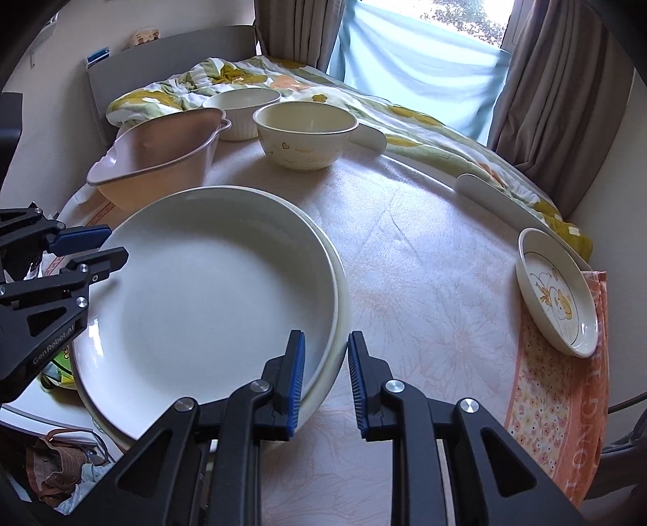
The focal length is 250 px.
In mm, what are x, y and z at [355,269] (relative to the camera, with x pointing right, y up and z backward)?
(25, 6, -194)

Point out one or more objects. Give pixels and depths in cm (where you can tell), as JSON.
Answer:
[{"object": "white raised guard", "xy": [497, 202], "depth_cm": 25.2}, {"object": "small oval dish", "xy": [557, 291]}, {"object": "orange floral mat", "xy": [566, 384]}, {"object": "round table", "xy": [425, 263], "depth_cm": 20.8}, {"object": "floral quilt", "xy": [404, 117], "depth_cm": 84.3}]

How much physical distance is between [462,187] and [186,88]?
1.174 meters

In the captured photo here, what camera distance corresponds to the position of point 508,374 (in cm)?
15.5

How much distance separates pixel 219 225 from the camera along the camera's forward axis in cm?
16.8

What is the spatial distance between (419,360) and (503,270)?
0.518 ft

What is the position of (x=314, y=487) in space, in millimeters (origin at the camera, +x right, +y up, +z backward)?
(-6, -123, -105)

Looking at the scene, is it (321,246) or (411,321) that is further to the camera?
(411,321)

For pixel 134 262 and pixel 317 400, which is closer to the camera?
pixel 317 400

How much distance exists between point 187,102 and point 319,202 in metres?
0.938

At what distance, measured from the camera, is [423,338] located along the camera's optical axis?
16.8cm

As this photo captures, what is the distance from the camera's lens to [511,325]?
7.15 inches

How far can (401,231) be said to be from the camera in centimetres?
22.6

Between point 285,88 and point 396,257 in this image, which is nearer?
point 396,257

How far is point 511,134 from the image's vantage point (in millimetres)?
844

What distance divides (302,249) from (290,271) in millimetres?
15

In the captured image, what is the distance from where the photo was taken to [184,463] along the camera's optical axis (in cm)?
4.3

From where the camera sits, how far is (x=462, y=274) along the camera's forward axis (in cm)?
20.8
